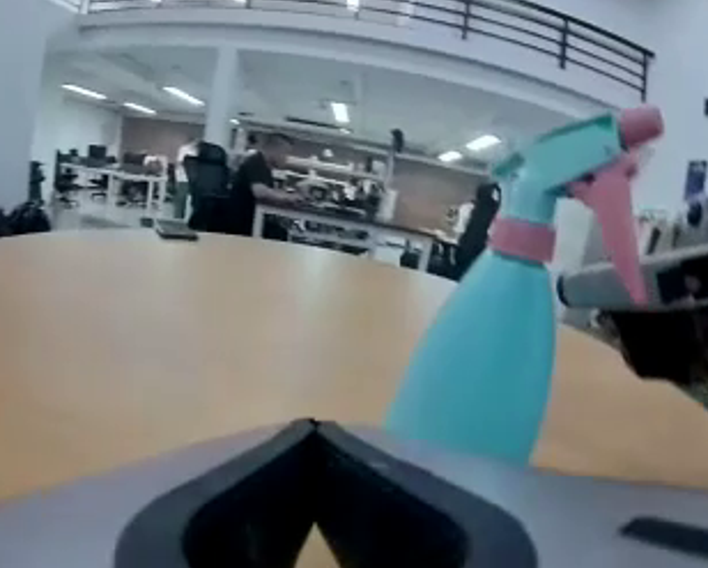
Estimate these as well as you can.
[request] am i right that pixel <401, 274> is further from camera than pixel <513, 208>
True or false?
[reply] True.
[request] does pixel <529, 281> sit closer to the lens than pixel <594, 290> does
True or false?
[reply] True.
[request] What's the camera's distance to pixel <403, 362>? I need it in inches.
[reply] 12.9 inches.
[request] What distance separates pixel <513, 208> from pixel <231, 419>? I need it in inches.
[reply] 7.4 inches.
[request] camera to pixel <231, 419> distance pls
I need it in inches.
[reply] 7.4 inches.
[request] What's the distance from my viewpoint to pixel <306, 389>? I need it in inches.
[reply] 9.6 inches.
